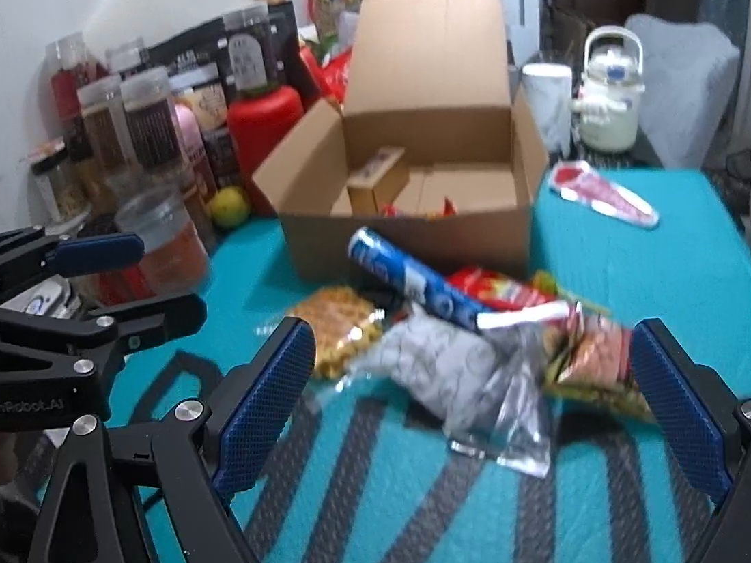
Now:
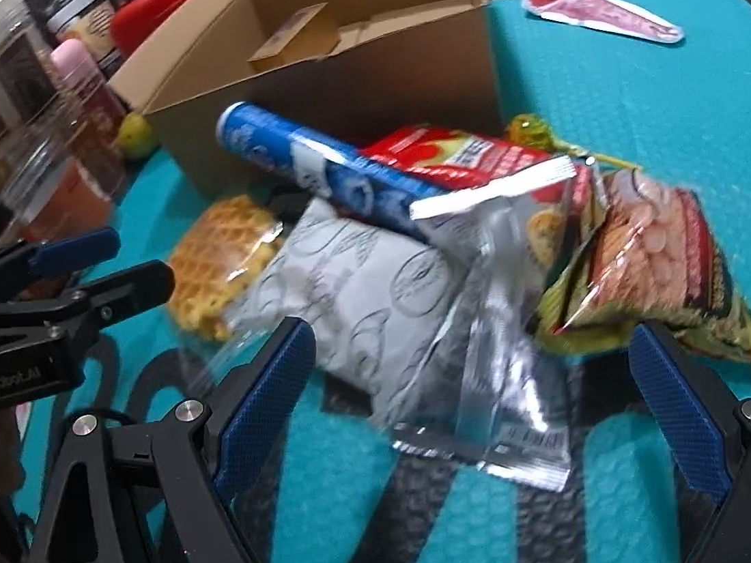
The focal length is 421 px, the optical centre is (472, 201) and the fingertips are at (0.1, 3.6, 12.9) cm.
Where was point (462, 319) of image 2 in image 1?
[507, 376]
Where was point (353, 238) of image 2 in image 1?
[445, 331]
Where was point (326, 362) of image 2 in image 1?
[422, 394]
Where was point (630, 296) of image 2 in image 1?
[588, 374]
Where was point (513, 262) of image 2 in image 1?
[534, 352]
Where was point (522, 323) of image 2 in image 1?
[536, 380]
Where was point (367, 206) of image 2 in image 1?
[449, 313]
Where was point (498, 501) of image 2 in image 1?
[508, 481]
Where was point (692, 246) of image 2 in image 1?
[624, 354]
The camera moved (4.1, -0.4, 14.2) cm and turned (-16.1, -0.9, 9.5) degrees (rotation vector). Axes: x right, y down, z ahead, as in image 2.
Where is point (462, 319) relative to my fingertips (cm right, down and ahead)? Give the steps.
Match in image 1: (507, 376)
Lens distortion: too large to triangulate
Depth ≈ 13.0 cm
Right of the camera = (x − centre x) × depth / focal length = (462 − 472) × 13.0 / 421 = -0.3 cm
Down from the camera = (y − centre y) × depth / focal length = (319 − 201) × 13.0 / 421 = 3.6 cm
Offset = (right, down, depth) − fingertips = (-0.3, 3.6, 13.0) − (0.1, 3.6, 12.9) = (-0.4, 0.0, 0.1) cm
Between the fingers? yes
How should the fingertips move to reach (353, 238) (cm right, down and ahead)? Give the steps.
Match in image 1: (445, 331)
Lens distortion: small
Corrected for the turn = (445, 331) rotated by (16.1, 0.9, -9.5) degrees = (464, 211)
Disparity in x = 464 − 353 = 111 px
Pixels from centre = 464 − 472 = -8 px
Depth = (focal length × move right − pixels from centre × move ahead) / disparity = (421 × 4.1 − (-8) × 14.2) / 111 = (1726.1 − (-113.6)) / 111 = 1839.7 / 111 = 16.6 cm
Right of the camera = (x − centre x) × depth / focal length = (353 − 472) × 16.6 / 421 = -4.7 cm
Down from the camera = (y − centre y) × depth / focal length = (238 − 201) × 16.6 / 421 = 1.5 cm
Offset = (right, down, depth) − fingertips = (-4.7, 1.5, 16.6) − (0.1, 3.6, 12.9) = (-4.8, -2.1, 3.7) cm
Between the fingers? no
